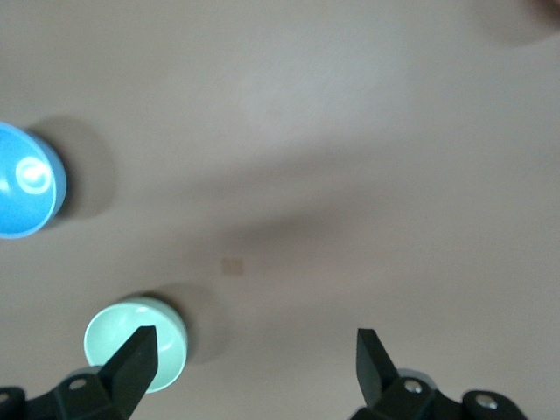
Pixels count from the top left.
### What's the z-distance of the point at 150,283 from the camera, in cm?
Approximately 48 centimeters

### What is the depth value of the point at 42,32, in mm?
Approximately 400 millimeters

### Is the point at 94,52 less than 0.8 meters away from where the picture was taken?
Yes

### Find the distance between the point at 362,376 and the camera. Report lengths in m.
Approximately 0.14 meters

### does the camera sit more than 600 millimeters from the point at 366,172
No

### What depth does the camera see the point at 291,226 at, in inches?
Approximately 18 inches

